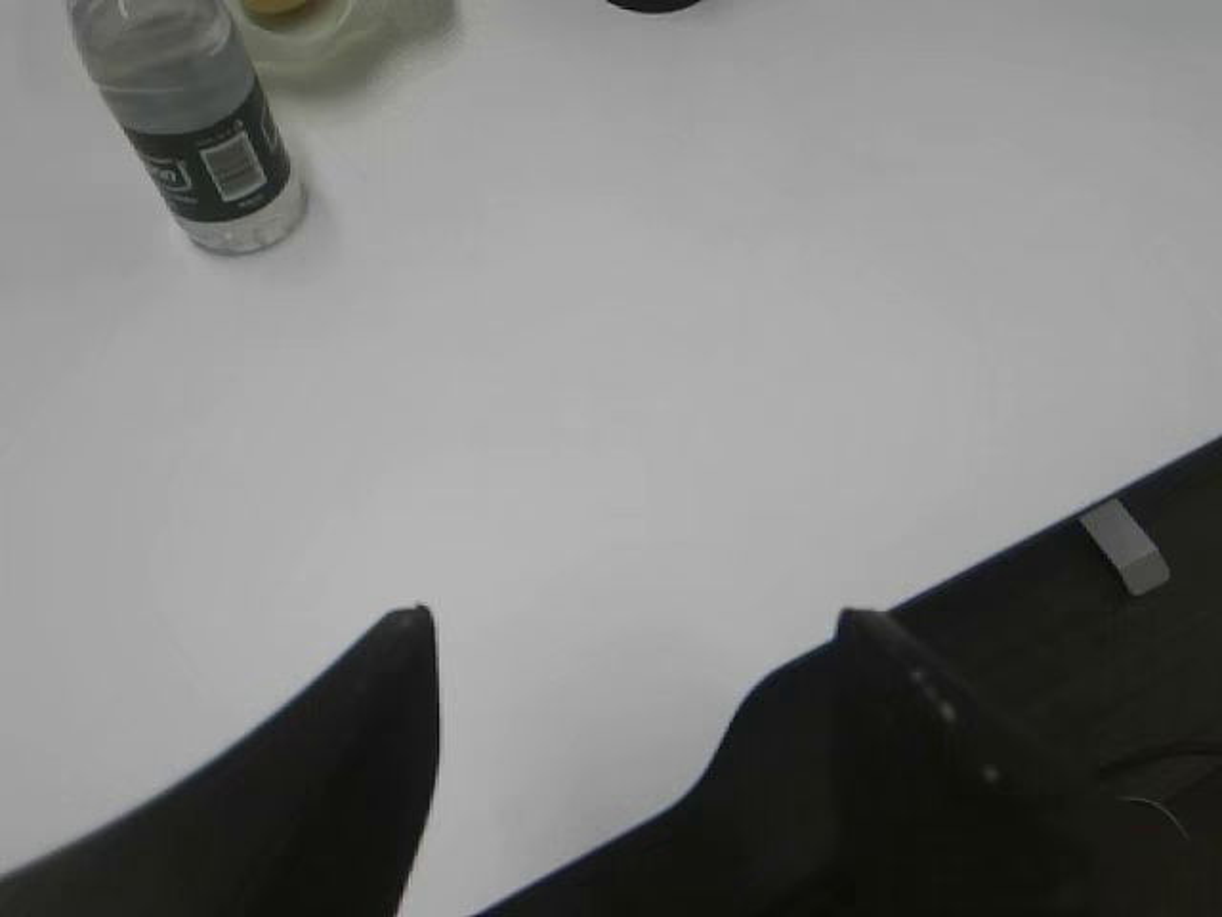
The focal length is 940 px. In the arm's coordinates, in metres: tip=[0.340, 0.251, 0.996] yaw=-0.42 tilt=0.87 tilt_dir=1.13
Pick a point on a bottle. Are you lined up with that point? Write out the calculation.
Bottle: pixel (167, 62)
Spot straight below the gripper: (605, 839)
Error right in the image ≈ -0.168 m
Error up in the image ≈ 0.259 m
Image right, in the arm's axes = (cos(yaw), sin(yaw)) = (cos(-0.42), sin(-0.42)) = (0.913, -0.408)
Image up, in the arm's axes = (-sin(yaw), cos(yaw)) = (0.408, 0.913)
Move = error right × image right + error up × image up = -0.168 × (0.913, -0.408) + 0.259 × (0.408, 0.913) = (-0.048, 0.305) m
New position = tip + move = (0.340, 0.251) + (-0.048, 0.305) = (0.292, 0.556) m
Distance to move = √((-0.048)² + 0.305²) = 0.309 m
Lined up (within 0.02 m)? 0.309 ≥ 0.02, so no
